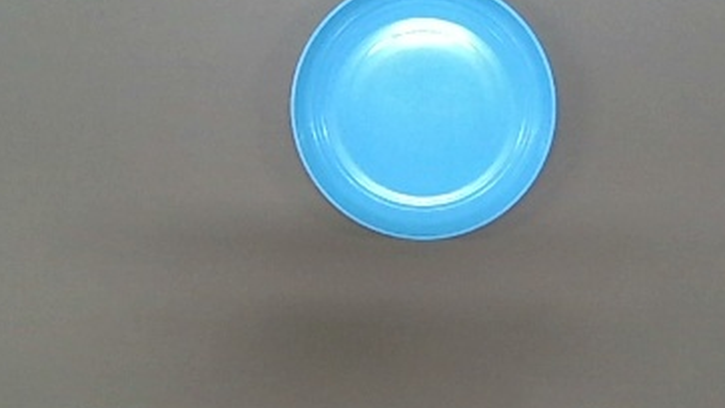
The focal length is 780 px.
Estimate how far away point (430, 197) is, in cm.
59.7
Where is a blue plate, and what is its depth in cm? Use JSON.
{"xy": [424, 89], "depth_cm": 59.0}
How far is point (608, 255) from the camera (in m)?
0.607
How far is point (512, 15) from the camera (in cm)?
56.6
